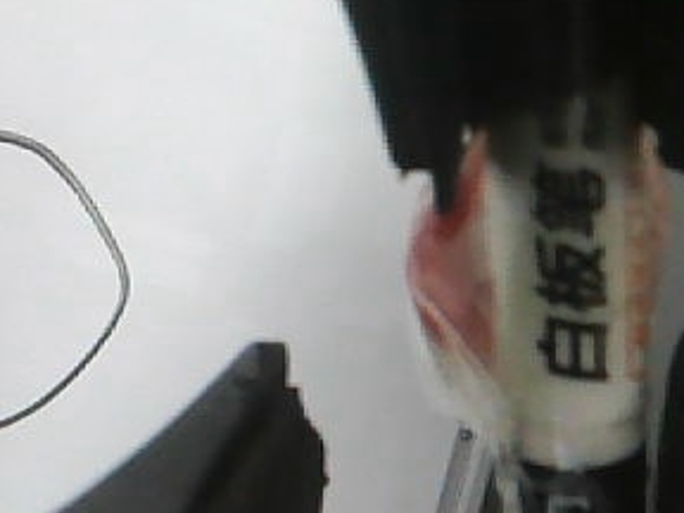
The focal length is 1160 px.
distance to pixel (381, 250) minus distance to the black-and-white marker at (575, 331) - 29.2 centimetres
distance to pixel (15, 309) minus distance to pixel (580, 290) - 22.3 centimetres
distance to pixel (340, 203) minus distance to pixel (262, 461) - 28.3 centimetres
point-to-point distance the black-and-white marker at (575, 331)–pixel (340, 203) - 28.3 centimetres
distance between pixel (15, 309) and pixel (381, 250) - 12.5 centimetres
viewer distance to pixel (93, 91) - 34.7 centimetres
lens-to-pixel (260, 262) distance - 38.0 centimetres
